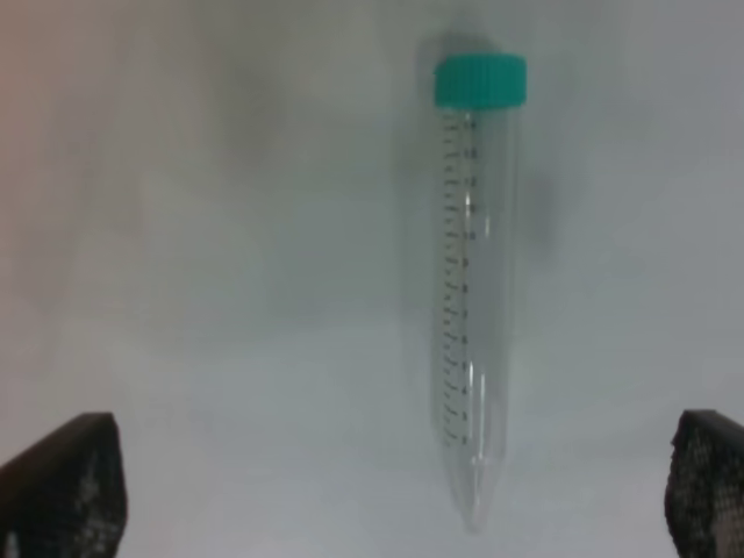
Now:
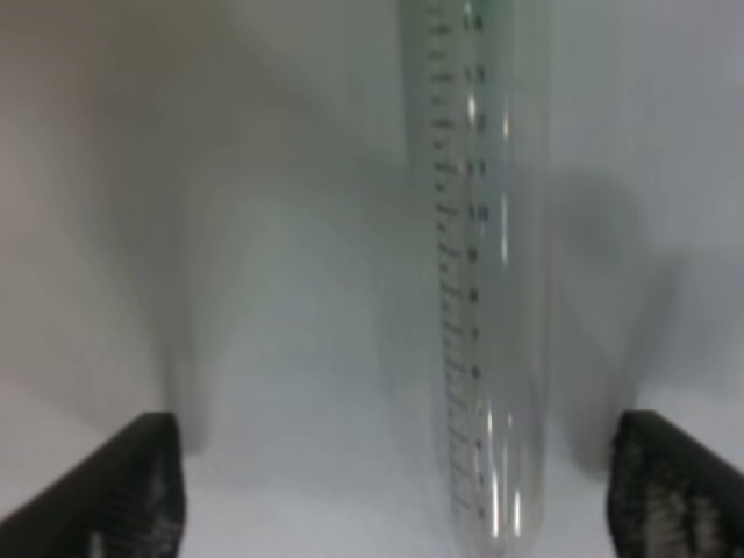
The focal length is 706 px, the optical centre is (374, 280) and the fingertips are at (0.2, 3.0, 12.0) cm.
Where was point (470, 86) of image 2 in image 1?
[467, 188]
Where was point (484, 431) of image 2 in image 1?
[467, 381]
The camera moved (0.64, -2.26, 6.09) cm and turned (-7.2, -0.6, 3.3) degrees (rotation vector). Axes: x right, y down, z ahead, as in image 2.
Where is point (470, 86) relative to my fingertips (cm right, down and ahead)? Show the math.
In image 1: (467, 188)
Lens distortion: small
Corrected for the turn = (467, 188) rotated by (7.2, 0.6, -3.3) degrees = (469, 90)
Disparity in y = 90 − 86 = 4 px, too small to triangulate
Depth by eye ≈ 11.4 cm
Right of the camera = (x − centre x) × depth ÷ focal length = (470 − 374) × 11.4 ÷ 706 = 1.6 cm
Down from the camera = (y − centre y) × depth ÷ focal length = (86 − 280) × 11.4 ÷ 706 = -3.1 cm
From the fingertips = (right, down, depth) − fingertips = (1.6, -3.1, 11.4) − (0.2, 3.0, 12.0) = (1.4, -6.1, -0.6) cm
Is that point where the fingertips would close? no
